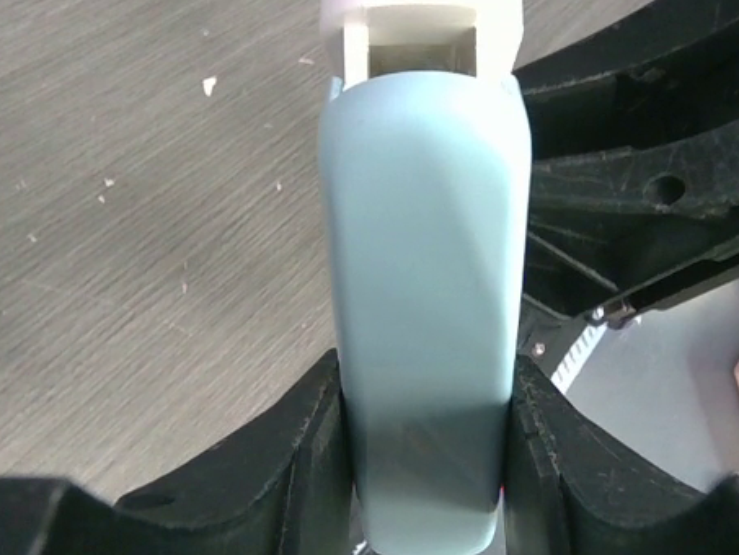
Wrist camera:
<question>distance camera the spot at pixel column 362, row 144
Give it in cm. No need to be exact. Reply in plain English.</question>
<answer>In camera coordinates, the spot at pixel column 362, row 144 has a depth of 9 cm.</answer>
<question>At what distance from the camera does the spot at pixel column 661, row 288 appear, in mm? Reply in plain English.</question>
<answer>The camera is separated from the spot at pixel column 661, row 288 by 207 mm.</answer>
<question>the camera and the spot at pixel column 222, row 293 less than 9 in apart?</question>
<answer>No</answer>
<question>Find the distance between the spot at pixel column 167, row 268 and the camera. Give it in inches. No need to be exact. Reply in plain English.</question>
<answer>Seen from the camera, the spot at pixel column 167, row 268 lies at a depth of 14 in.</answer>
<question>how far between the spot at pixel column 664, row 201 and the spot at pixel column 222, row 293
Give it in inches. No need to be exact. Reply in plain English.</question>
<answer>Going straight from the spot at pixel column 664, row 201 to the spot at pixel column 222, row 293 covers 10 in.</answer>
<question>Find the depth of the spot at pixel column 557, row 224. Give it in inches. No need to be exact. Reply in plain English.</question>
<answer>In camera coordinates, the spot at pixel column 557, row 224 has a depth of 8 in.</answer>
